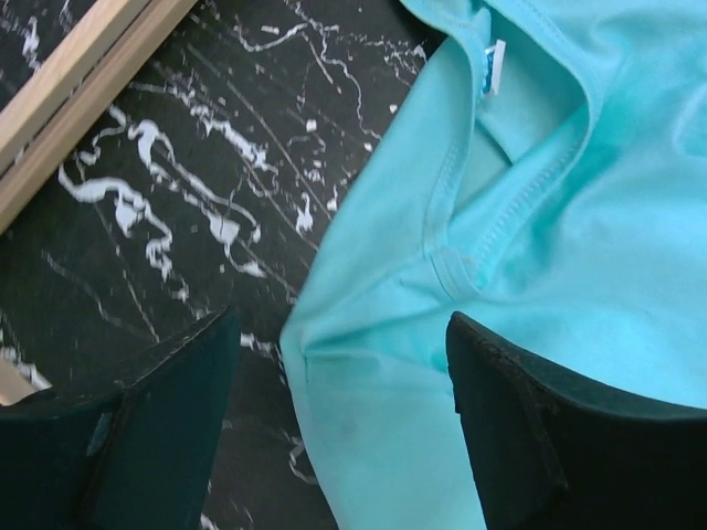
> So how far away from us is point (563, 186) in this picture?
around 222 mm
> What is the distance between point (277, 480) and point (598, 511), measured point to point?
around 216 mm
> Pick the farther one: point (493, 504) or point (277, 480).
point (277, 480)
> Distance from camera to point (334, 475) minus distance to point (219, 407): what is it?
around 84 mm
